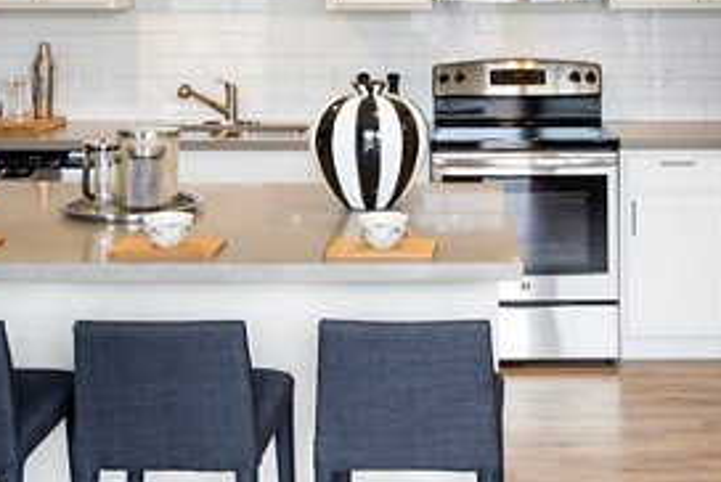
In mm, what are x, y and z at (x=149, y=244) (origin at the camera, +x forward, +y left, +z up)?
(3788, 454, -9)

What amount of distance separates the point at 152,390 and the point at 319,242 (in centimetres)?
68

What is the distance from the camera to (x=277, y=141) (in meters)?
6.87

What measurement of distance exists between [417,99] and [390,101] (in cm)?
324

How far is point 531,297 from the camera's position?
6882 millimetres

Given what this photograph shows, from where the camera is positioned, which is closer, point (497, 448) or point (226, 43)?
point (497, 448)

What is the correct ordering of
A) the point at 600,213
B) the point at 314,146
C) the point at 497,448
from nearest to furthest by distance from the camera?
1. the point at 497,448
2. the point at 314,146
3. the point at 600,213

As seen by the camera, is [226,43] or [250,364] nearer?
[250,364]

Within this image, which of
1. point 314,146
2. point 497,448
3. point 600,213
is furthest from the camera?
point 600,213

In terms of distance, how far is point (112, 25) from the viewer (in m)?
7.51

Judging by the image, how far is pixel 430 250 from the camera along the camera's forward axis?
3707 millimetres

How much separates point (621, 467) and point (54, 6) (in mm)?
3210

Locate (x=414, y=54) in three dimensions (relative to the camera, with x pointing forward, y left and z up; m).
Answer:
(7.48, -0.23, 0.80)

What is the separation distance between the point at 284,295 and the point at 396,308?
261mm

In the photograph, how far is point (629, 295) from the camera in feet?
22.6

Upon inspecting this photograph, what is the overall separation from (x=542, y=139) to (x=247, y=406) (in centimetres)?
374

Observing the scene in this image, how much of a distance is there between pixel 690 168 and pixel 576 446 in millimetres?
1619

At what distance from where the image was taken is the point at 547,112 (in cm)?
741

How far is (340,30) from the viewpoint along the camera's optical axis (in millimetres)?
7469

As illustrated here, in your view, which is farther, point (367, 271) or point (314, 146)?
point (314, 146)

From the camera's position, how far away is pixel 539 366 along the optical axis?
273 inches

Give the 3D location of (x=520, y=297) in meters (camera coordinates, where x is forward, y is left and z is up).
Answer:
(6.88, -0.64, -0.23)

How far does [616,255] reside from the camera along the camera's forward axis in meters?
6.87
